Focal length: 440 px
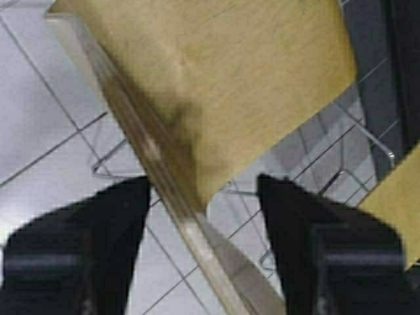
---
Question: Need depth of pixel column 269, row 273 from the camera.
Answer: 148.1 centimeters

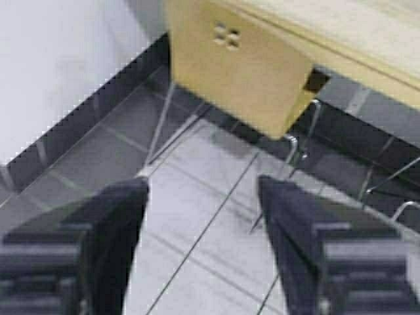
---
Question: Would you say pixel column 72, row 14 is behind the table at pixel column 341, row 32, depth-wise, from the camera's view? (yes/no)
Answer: yes

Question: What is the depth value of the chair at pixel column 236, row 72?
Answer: 110.4 centimeters

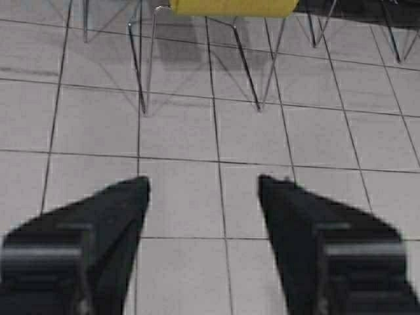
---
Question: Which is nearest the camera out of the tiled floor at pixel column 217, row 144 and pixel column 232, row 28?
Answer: the tiled floor at pixel column 217, row 144

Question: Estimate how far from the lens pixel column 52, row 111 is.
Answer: 150.1 centimeters

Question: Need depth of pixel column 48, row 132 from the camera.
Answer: 146.3 centimeters

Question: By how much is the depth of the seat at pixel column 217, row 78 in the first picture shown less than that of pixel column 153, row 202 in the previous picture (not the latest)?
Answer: 93.6 centimeters

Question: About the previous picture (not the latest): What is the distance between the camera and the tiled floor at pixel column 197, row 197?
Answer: 157.6 centimeters

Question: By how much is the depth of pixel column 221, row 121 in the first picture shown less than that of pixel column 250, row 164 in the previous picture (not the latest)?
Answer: 100.7 centimeters

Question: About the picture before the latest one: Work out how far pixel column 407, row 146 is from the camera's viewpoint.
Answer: 165.0 centimeters

